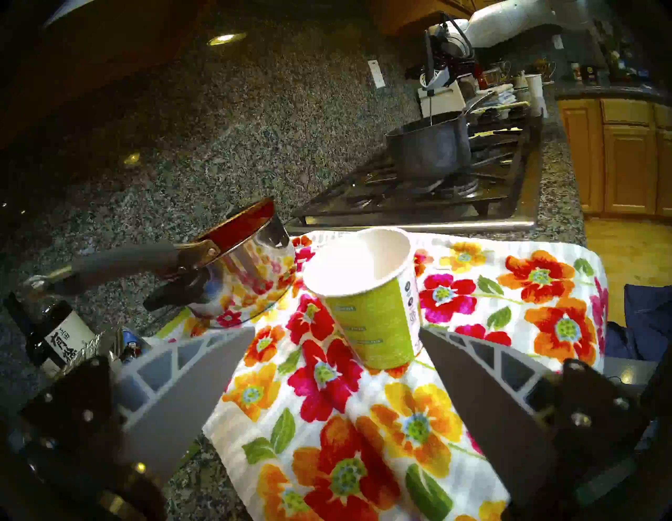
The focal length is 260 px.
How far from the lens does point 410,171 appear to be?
1.487 feet

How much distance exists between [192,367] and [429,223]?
36.6cm

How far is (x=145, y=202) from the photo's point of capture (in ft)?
1.494

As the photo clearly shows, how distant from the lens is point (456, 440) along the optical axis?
0.140m

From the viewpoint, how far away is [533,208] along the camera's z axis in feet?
1.018

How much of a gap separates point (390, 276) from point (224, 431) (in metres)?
0.184

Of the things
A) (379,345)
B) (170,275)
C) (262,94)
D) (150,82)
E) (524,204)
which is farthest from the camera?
(262,94)

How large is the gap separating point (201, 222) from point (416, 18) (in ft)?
3.664

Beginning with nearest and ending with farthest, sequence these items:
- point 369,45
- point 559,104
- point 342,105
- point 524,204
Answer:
point 524,204 < point 342,105 < point 369,45 < point 559,104

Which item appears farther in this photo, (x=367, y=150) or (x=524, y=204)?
(x=367, y=150)

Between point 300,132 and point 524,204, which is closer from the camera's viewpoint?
point 524,204

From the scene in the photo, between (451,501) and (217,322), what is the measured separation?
0.327 meters

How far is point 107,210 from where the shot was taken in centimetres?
40.7

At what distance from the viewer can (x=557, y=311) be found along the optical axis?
18.0cm

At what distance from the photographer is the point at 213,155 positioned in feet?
1.783

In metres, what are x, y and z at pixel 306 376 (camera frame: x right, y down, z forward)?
(-0.026, 0.105, 0.228)

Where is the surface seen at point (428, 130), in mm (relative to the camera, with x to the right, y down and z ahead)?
(148, -208, 386)

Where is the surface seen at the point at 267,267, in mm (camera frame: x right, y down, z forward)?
(-91, 9, 340)

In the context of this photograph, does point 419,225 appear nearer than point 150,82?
Yes

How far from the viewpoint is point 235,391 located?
242 mm

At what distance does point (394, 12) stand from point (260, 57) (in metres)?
0.712

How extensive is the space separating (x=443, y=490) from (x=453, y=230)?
0.989ft

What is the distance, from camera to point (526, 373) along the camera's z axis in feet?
0.210
